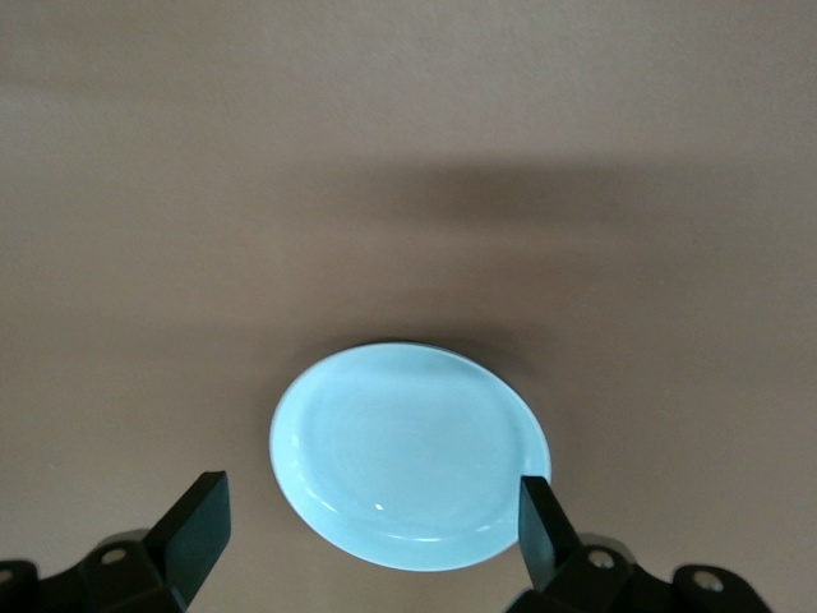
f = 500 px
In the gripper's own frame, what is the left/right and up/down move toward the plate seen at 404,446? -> right by 7 mm and down by 54 mm
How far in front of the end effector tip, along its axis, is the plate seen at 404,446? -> approx. 168 mm
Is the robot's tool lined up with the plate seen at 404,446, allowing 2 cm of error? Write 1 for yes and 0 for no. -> 0
